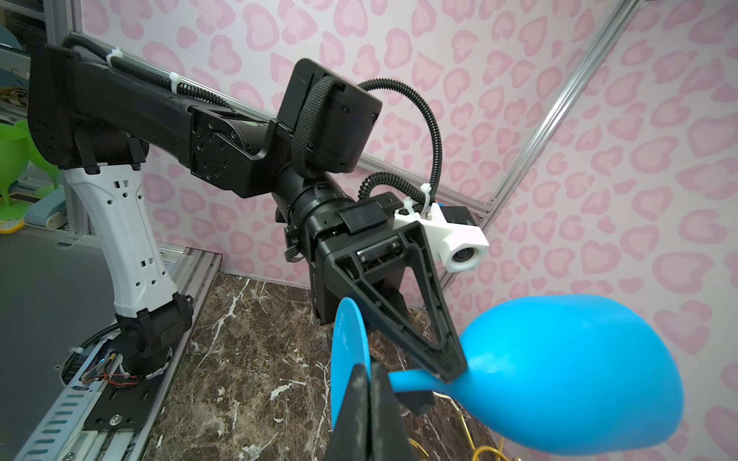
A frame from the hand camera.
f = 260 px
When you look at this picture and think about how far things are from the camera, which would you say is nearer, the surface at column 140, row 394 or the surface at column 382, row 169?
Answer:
The surface at column 140, row 394.
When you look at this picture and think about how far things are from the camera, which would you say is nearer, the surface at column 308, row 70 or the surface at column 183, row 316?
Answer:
The surface at column 308, row 70.
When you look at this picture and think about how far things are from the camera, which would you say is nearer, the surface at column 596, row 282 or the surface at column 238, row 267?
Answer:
The surface at column 596, row 282.
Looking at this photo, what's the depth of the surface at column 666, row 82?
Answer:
534 millimeters.
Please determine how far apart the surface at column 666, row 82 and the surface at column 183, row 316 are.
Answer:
1013 millimeters.
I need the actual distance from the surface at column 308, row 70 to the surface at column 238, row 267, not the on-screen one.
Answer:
701 millimeters.
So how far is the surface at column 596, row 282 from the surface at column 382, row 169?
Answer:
536 millimeters.
